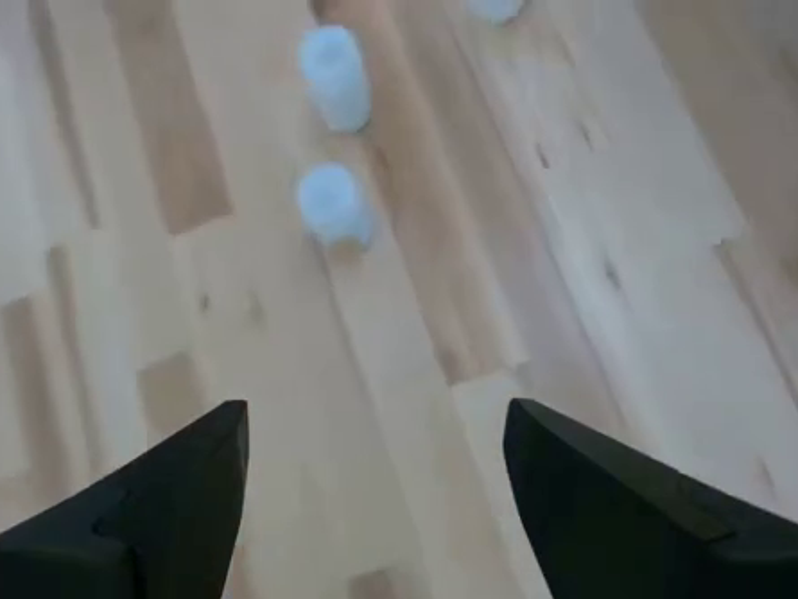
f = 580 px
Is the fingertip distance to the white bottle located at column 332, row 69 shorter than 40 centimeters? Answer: Yes.
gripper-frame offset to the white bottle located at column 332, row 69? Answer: 0.8 centimeters left, 7.6 centimeters up, 23.5 centimeters forward.
